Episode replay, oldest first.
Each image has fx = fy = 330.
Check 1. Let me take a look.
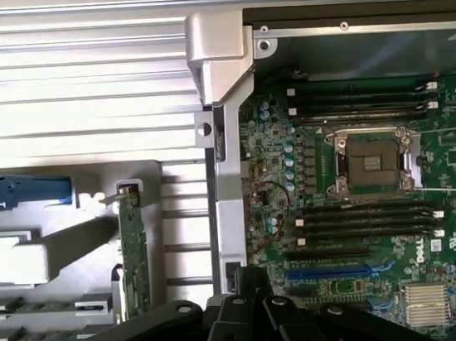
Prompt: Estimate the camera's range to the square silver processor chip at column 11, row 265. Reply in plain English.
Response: The camera is 228 mm from the square silver processor chip at column 11, row 265.

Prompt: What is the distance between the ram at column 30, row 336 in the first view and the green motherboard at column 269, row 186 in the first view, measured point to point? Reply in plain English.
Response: Approximately 320 mm.

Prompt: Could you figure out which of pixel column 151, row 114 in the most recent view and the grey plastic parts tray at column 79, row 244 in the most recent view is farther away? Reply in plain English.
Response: Pixel column 151, row 114 in the most recent view, by depth.

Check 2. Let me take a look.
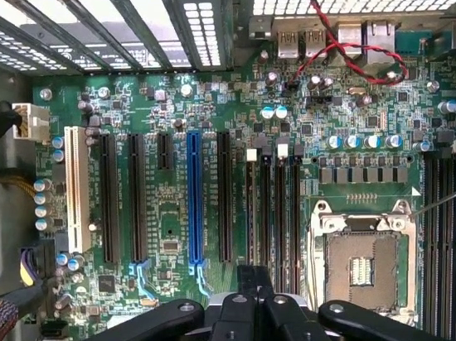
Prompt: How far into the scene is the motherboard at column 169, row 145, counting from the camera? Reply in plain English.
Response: Approximately 223 mm.

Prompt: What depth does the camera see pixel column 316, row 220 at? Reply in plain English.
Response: About 228 mm.

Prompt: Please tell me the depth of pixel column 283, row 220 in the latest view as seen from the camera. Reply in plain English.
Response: Looks like 227 mm.

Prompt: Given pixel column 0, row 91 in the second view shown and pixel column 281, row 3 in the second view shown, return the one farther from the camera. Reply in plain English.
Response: My answer is pixel column 0, row 91 in the second view shown.

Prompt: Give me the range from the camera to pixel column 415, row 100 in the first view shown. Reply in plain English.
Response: Close to 352 mm.

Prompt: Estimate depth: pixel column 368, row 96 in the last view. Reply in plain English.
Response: About 216 mm.

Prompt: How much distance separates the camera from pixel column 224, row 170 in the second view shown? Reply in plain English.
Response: It's roughly 221 mm from the lens.

